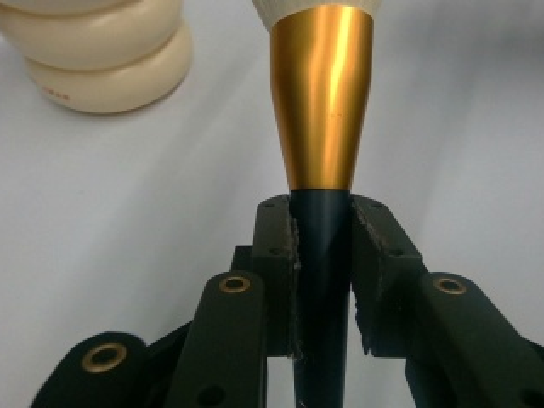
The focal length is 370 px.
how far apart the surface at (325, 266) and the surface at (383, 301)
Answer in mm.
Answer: 19
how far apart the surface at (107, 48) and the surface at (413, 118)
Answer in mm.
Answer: 185
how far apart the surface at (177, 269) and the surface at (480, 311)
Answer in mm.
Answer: 151
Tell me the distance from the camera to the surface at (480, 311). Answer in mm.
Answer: 60
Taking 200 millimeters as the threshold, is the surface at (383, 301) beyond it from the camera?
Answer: no
